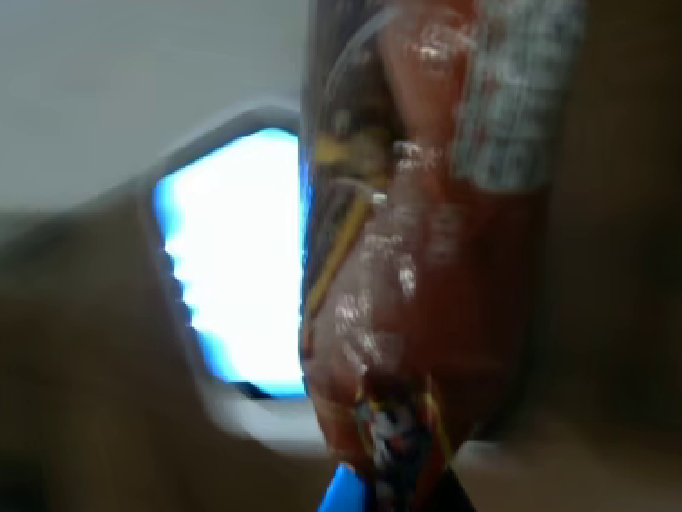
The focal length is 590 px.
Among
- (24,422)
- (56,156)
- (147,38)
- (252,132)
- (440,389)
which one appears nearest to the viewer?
(440,389)

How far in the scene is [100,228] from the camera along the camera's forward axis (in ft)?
1.461

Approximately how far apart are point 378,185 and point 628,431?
0.456ft

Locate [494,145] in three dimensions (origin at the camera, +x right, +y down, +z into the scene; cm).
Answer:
(1.9, -1.4, 7.2)

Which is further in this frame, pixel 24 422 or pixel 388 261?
pixel 24 422

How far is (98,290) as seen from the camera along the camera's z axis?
438 mm

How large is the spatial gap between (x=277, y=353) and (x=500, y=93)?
0.405 ft

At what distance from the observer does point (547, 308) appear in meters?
0.192

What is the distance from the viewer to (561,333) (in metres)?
0.188

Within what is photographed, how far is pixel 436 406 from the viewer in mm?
71

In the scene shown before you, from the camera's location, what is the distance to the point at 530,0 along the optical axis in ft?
0.229

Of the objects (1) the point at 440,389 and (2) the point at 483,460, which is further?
(2) the point at 483,460

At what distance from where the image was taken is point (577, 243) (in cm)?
18.7

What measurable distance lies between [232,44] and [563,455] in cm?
20.3

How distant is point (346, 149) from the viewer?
0.255 feet

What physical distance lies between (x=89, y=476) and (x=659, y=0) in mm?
435

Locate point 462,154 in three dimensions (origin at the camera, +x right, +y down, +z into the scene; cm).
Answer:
(1.5, -1.2, 7.2)

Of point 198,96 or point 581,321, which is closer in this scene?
point 581,321

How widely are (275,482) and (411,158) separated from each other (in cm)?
24.1

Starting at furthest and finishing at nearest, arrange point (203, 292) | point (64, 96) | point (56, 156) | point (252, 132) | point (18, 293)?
point (18, 293)
point (56, 156)
point (64, 96)
point (203, 292)
point (252, 132)

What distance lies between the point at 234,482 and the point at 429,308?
0.864 ft

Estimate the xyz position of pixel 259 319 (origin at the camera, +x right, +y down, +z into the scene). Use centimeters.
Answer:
(-2.4, 1.9, 17.9)

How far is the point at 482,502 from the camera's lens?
0.201 metres
